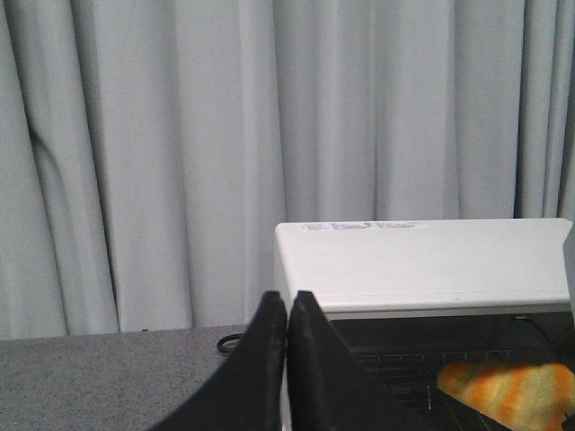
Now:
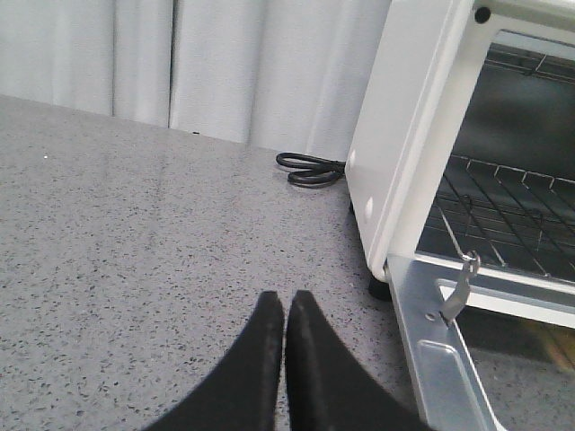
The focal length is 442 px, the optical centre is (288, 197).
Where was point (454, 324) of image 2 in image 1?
out of view
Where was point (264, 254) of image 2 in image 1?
out of view
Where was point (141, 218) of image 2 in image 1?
out of view
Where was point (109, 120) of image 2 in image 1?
[65, 344]
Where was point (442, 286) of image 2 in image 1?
out of view
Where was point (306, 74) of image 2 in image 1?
[229, 258]
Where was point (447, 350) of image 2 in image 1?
out of view
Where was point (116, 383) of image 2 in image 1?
out of view
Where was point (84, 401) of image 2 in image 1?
out of view
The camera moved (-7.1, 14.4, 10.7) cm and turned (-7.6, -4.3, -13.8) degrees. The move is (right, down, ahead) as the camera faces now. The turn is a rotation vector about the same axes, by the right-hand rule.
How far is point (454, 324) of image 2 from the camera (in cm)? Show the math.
Match in image 1: out of view, so can't triangulate
Estimated depth ≈ 23.7 cm
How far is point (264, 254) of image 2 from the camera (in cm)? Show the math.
Match in image 1: out of view, so can't triangulate
Estimated depth ≈ 34.0 cm
